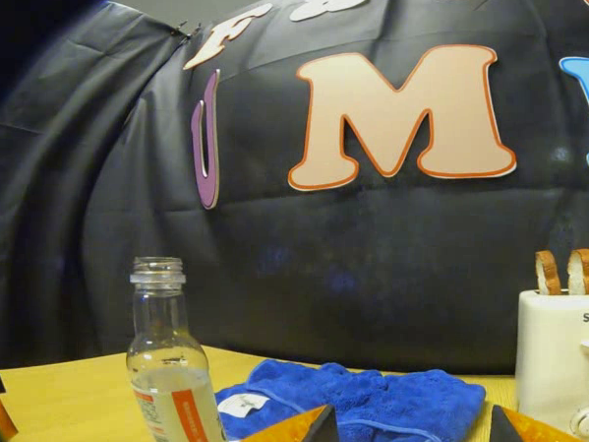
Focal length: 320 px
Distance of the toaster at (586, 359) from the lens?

5.4 inches.

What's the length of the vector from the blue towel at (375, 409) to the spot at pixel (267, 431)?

8.6 inches.

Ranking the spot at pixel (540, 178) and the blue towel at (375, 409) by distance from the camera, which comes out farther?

The spot at pixel (540, 178).

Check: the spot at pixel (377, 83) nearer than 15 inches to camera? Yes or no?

No.

